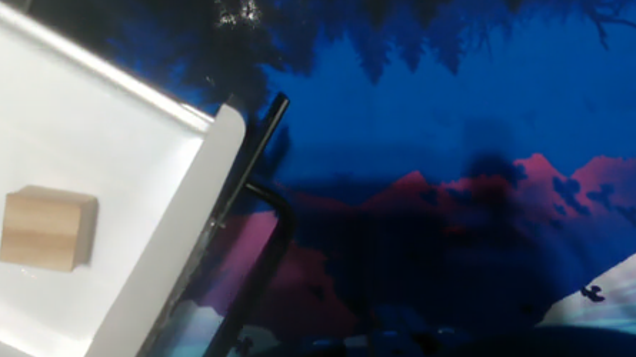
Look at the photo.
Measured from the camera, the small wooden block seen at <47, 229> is 10.5 inches away.
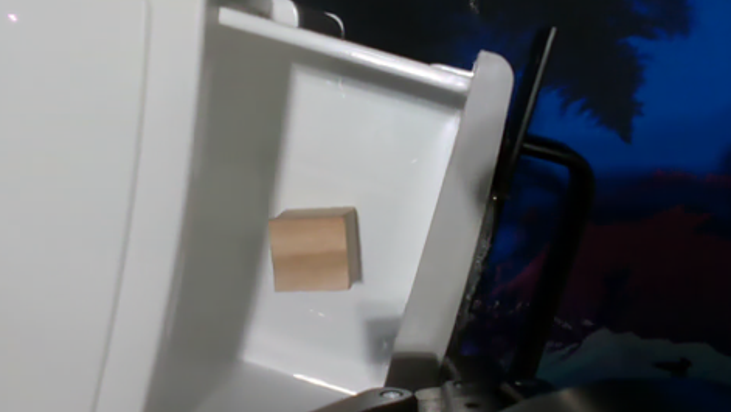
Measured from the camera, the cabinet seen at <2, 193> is 8.8 inches away.
